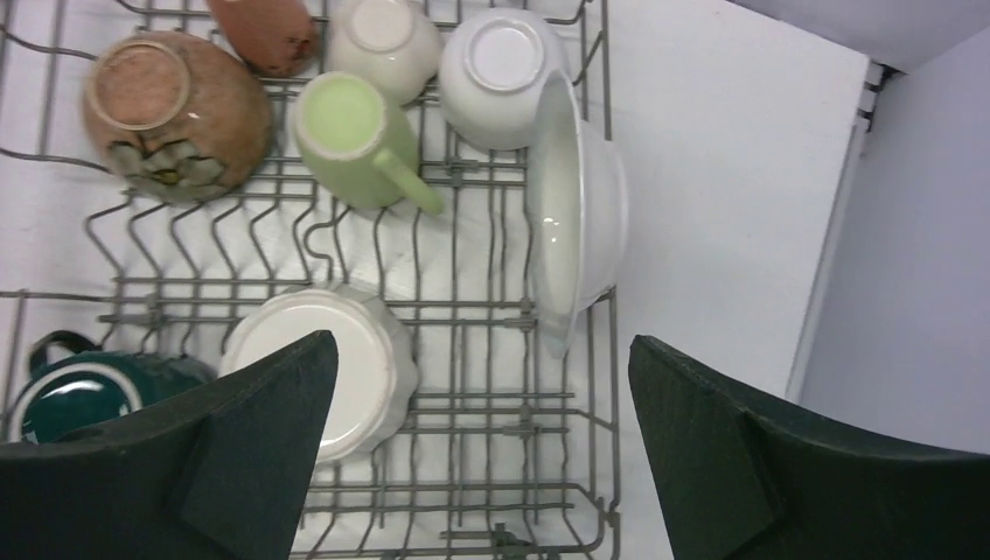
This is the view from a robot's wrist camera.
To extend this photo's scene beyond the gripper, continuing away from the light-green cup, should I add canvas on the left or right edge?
right
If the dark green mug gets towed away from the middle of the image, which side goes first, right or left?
left
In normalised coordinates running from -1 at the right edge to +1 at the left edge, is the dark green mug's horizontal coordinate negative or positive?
positive
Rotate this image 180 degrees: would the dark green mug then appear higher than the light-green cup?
yes
